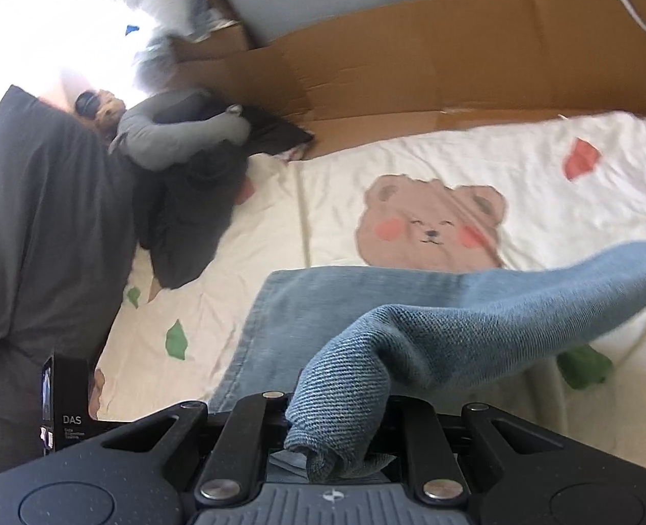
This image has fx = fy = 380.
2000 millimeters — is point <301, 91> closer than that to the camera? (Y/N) Y
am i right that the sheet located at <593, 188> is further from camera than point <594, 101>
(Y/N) N
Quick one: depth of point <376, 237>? 48.8 centimeters, roughly.
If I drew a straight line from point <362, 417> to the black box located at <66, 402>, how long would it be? It comes to 24.6 centimeters.
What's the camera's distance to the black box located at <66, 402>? Somewhere near 21.5 centimeters.
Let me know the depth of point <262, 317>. 41.9 centimeters from the camera.
